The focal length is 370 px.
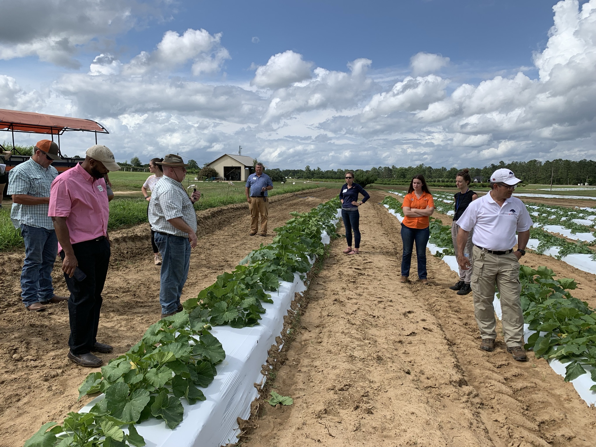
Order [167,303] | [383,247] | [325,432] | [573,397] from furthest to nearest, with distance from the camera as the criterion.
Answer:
[383,247] > [167,303] > [573,397] > [325,432]

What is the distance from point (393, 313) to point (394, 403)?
1997 millimetres

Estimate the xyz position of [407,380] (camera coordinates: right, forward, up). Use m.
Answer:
(0.93, 3.17, -1.33)

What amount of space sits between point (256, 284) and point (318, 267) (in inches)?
114

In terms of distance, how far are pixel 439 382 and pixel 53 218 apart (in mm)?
3457

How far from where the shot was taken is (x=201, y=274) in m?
6.28

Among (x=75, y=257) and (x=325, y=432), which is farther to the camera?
(x=75, y=257)

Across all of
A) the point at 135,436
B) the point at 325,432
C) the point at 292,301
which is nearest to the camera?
the point at 135,436

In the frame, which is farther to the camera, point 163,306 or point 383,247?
point 383,247

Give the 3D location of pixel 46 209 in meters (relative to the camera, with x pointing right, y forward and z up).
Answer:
(-2.91, 4.31, 0.16)

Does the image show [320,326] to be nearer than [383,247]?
Yes

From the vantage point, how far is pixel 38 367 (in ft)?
10.6

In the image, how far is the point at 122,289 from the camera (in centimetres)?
536

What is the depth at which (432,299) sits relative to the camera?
5375mm

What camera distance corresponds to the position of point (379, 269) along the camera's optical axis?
6902 millimetres

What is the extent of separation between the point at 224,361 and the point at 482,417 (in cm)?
199

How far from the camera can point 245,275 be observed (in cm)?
422

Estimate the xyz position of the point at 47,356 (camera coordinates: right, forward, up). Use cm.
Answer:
(-229, 341, -122)

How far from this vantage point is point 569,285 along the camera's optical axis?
4008 millimetres

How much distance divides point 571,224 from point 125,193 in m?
18.8

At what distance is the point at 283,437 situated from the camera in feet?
8.18

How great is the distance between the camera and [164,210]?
12.2 ft

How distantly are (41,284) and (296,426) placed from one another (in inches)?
149
